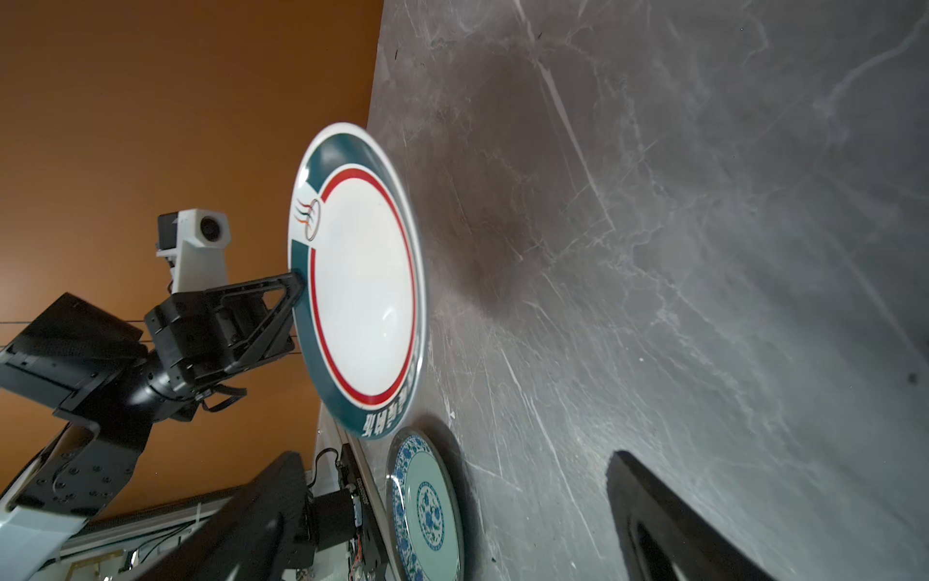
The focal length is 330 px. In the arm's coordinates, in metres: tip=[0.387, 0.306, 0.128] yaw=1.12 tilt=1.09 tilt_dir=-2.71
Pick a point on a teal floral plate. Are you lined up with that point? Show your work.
Teal floral plate: pixel (427, 507)
Going straight down, the gripper lands at: (653, 416)
Error right in the picture ~ -0.220 m
Error up in the picture ~ -0.123 m
Picture right, in the arm's axes = (cos(yaw), sin(yaw)) = (cos(1.12), sin(1.12)) = (0.436, 0.900)
Picture up, in the arm's axes = (-sin(yaw), cos(yaw)) = (-0.900, 0.436)
Move = error right * picture right + error up * picture up = -0.220 * (0.436, 0.900) + (-0.123) * (-0.900, 0.436) = (0.015, -0.252) m
New position = tip + move = (0.387, 0.306) + (0.015, -0.252) = (0.402, 0.054) m
Length of the move = sqrt(0.015**2 + (-0.252)**2) = 0.252 m
Lined up (within 0.02 m)? 0.252 >= 0.02, so no
